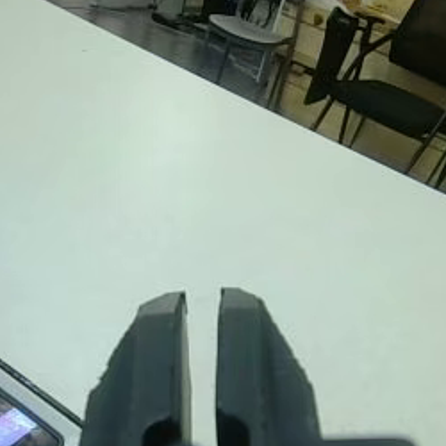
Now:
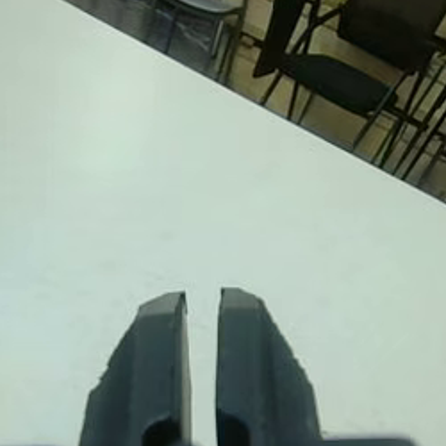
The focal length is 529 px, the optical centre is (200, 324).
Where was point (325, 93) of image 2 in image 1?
[377, 117]
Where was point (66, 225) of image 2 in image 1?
[164, 264]
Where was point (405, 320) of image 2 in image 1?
out of view
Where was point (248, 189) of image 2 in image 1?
[327, 224]
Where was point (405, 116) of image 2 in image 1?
out of view
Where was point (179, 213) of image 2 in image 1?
[264, 249]
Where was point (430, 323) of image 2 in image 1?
out of view
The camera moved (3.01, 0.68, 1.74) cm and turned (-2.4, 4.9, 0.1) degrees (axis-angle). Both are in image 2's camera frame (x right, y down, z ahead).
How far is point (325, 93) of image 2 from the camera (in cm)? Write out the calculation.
In image 1: (377, 117)
Lens distortion: small
Corrected for the turn = (377, 117) rotated by (2.4, -4.9, -0.1) degrees = (330, 96)
Disparity in x = 330 - 325 = 5 px, too small to triangulate
Depth ≈ 222.3 cm
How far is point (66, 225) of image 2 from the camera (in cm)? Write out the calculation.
In image 1: (164, 264)
Lens distortion: small
Corrected for the turn = (164, 264) rotated by (2.4, -4.9, -0.1) degrees = (118, 241)
Disparity in x = 118 - 66 = 52 px
Pixels from centre = 118 - 200 = -82 px
Depth = (focal length × move right - pixels from centre × move ahead) / disparity = (529 × 3.01 - (-82) × 1.74) / 52 = (1592.29 - (-142.68)) / 52 = 1734.97 / 52 = 33.4 cm
